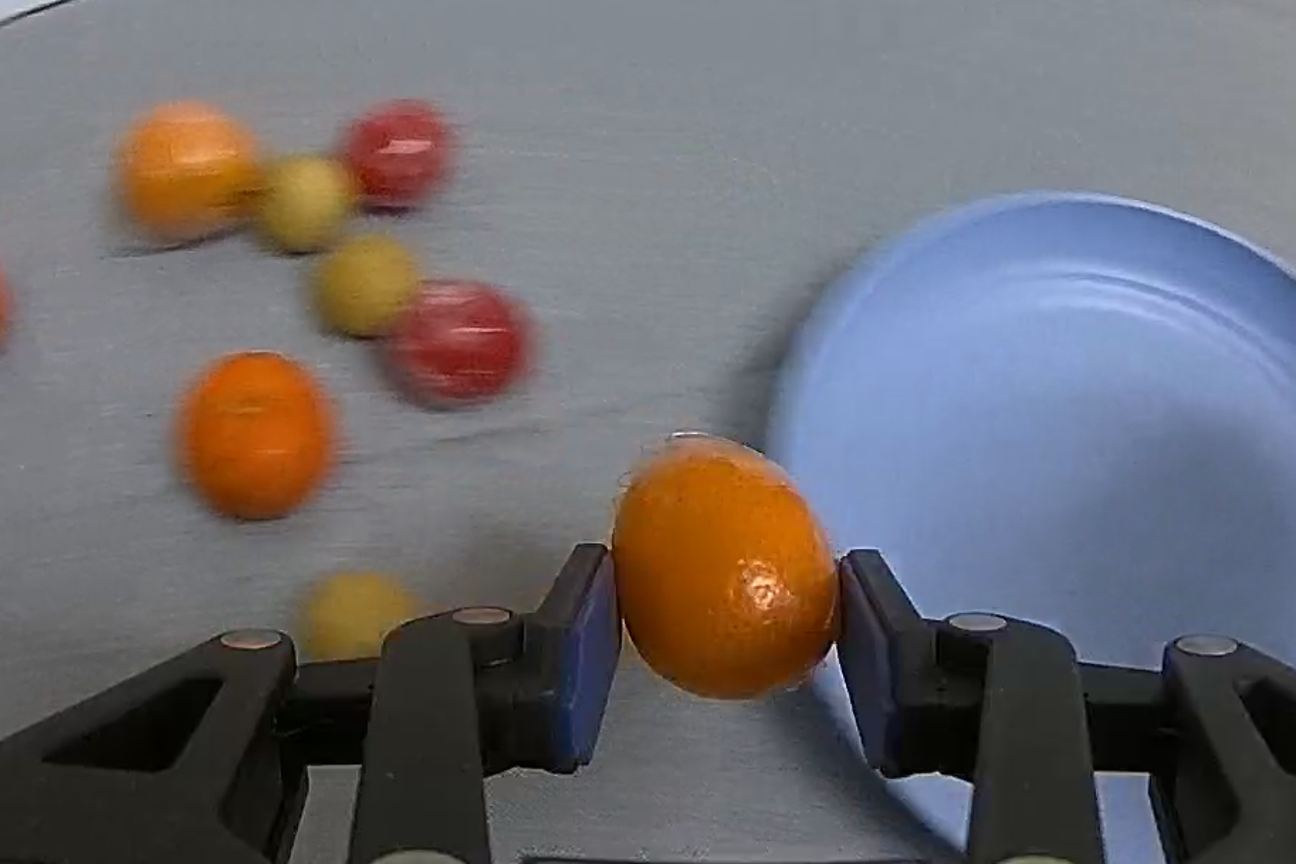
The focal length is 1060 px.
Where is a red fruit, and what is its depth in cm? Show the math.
Pixel: (462, 339)
Edges: (420, 399), (500, 291)
Apparent size = √((500 - 420)² + (399 - 291)²) = 134 px
Physical size ≈ 3.3 cm
Distance = focal length × physical size / apparent size = 1060 × 3.3 / 134 = 26.1 cm
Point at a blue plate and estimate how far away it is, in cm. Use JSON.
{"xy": [1092, 417], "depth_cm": 27.4}
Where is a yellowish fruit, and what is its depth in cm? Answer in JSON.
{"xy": [358, 288], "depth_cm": 25.2}
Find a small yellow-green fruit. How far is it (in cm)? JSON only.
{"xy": [351, 609], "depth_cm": 20.2}
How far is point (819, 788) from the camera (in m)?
0.21
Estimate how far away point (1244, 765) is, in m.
0.07
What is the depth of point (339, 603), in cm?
20.2
